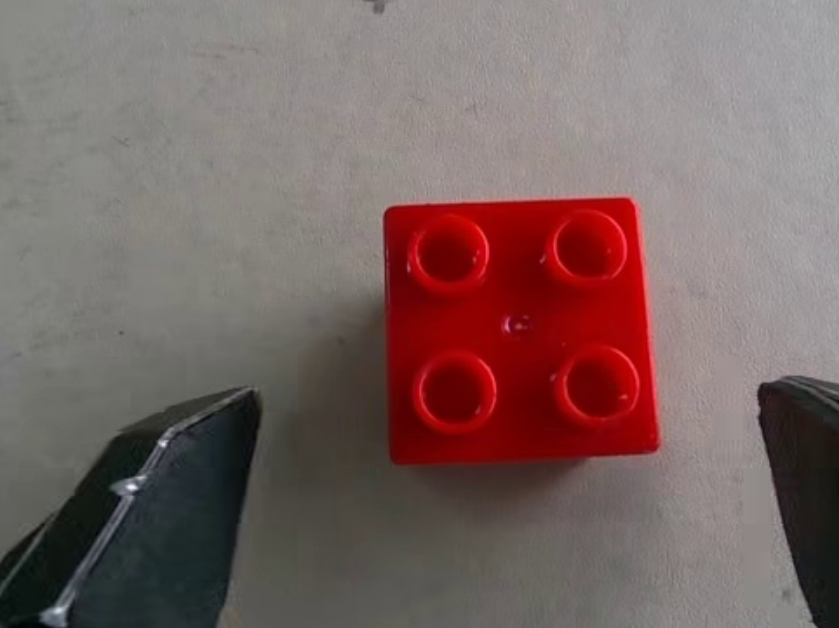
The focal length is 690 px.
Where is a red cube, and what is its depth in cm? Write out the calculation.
Location: (517, 298)
Opposite edges: (387, 335), (650, 326)
Size in pixels = sqrt((650 - 387)^2 + (335 - 326)^2) = 263 px
Physical size ≈ 3.4 cm
Depth = focal length * physical size / size in pixels = 690 * 3.4 / 263 = 8.9 cm
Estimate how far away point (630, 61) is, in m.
0.129
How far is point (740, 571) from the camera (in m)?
0.106
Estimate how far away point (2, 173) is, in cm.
11.7
